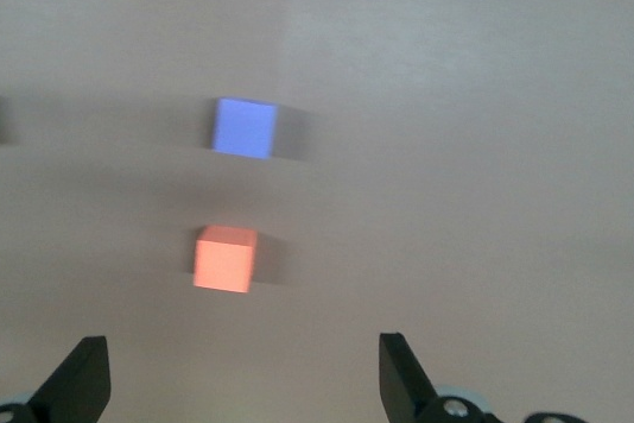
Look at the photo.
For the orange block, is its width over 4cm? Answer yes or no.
yes
